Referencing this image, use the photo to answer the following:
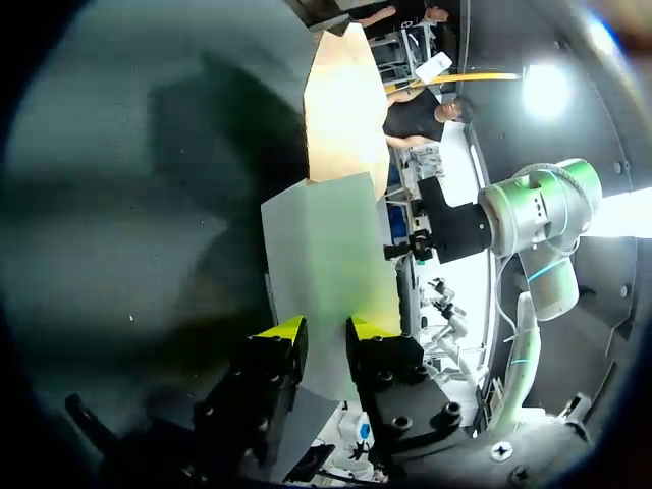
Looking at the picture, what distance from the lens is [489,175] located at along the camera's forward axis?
3.595 metres

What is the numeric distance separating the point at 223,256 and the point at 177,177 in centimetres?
5.1

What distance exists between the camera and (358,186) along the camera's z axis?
0.119 metres

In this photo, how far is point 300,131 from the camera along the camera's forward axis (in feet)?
0.703

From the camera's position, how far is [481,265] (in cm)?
379.0

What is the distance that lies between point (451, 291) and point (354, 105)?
2.345 meters

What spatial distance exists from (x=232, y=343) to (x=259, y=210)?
90 mm

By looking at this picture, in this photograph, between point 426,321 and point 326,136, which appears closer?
point 326,136

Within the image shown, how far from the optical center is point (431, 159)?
4.343 m

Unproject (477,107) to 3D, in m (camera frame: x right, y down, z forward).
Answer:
(3.266, -2.882, 3.183)

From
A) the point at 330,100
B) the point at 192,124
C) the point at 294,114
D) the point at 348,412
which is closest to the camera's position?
the point at 192,124

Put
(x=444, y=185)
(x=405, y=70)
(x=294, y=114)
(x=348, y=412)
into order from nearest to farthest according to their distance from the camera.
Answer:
(x=294, y=114), (x=348, y=412), (x=405, y=70), (x=444, y=185)

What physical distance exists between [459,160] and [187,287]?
536.4cm

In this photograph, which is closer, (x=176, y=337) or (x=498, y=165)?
(x=176, y=337)

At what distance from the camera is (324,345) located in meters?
0.117

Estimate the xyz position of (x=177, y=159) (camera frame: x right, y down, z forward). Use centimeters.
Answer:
(-7.8, -4.1, 8.6)

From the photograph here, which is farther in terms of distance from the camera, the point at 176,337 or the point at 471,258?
the point at 471,258

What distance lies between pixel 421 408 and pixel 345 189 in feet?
0.363

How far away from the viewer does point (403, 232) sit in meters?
4.268

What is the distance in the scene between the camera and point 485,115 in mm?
3068

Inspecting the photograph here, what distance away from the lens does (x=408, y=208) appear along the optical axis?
13.729 ft

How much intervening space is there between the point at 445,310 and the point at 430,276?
328.7cm

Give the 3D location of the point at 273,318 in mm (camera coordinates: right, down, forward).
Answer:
(-38, 56, 141)
